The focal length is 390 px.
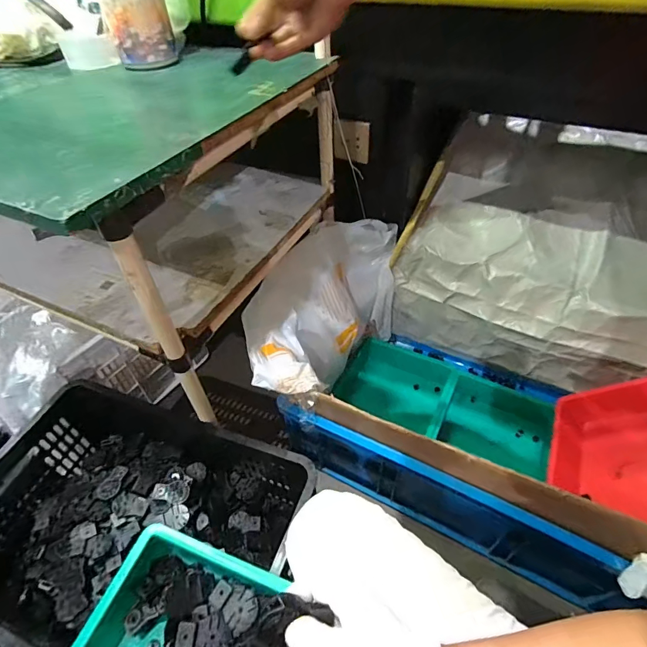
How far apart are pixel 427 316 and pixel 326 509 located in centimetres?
65.7

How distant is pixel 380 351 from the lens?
1078 mm

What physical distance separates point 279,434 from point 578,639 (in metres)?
0.756

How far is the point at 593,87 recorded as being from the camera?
1.021 metres

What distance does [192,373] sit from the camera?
62.2cm

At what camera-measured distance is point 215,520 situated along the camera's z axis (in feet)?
2.410

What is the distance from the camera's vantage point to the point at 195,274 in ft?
2.223

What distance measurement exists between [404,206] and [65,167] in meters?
0.719

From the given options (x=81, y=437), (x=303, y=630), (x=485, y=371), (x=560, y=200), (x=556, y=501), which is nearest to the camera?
(x=303, y=630)

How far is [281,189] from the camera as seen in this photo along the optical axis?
83.6 centimetres

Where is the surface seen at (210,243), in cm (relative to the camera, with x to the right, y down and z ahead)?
(-21.2, -14.9, 73.4)

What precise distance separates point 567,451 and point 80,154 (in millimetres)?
1012

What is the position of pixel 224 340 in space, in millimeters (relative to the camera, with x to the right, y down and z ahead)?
(-283, 49, 1116)

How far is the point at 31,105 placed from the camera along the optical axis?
1.951ft

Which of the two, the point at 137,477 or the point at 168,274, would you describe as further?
the point at 137,477

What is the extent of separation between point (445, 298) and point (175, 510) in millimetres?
755

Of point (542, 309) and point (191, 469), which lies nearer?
point (191, 469)

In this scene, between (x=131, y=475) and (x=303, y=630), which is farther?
(x=131, y=475)

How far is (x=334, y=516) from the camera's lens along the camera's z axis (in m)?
0.519

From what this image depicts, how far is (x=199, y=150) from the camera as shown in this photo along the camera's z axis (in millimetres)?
466

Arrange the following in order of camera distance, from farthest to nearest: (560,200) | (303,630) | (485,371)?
(485,371) > (560,200) > (303,630)

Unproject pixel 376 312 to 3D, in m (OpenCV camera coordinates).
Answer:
(0.145, -0.032, 1.081)

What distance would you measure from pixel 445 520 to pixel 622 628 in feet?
1.704
